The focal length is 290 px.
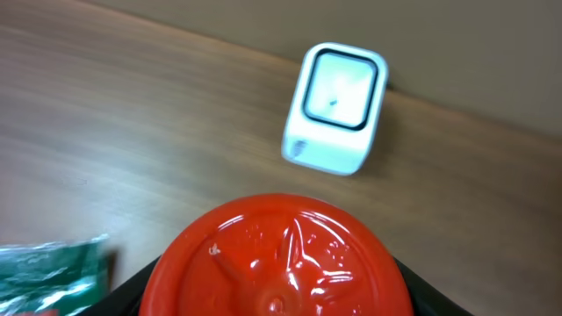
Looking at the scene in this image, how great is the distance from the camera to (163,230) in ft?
1.02

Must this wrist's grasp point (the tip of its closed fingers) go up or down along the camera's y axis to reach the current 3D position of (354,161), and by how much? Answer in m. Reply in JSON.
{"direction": "up", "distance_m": 0.030}

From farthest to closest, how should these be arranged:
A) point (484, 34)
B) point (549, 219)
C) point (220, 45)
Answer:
1. point (220, 45)
2. point (549, 219)
3. point (484, 34)

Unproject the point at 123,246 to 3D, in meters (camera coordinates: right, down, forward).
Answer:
(-0.165, 0.095, 0.302)

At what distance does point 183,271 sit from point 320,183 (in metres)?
0.28

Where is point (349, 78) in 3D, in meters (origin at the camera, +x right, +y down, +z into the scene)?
(0.076, -0.085, 0.306)

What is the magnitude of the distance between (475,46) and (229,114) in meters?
0.30

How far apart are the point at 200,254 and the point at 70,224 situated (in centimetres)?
31.7

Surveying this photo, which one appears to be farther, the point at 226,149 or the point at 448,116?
the point at 448,116

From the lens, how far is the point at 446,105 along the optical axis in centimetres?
39.3

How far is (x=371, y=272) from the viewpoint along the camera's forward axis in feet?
0.24

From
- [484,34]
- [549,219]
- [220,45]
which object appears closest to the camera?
[484,34]

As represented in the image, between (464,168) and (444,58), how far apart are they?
0.14 m

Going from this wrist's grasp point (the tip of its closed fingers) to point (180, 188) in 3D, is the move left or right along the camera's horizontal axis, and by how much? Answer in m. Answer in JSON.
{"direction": "left", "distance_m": 0.114}

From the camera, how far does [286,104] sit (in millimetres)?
386

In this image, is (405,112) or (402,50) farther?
(405,112)

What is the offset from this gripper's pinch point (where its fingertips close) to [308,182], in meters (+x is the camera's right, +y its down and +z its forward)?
(0.036, -0.005, 0.245)

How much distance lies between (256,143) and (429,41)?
234mm

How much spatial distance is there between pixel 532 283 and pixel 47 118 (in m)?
0.60

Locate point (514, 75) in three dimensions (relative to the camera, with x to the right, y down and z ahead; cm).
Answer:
(27.1, -9.4, 32.4)

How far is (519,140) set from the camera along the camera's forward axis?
373mm

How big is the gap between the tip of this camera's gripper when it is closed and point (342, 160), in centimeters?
23.7

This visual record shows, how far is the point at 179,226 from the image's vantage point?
1.027ft

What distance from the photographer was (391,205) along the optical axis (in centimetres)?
33.0

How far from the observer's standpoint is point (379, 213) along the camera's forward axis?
326 millimetres

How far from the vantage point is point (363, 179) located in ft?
1.13

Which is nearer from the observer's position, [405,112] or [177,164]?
[177,164]
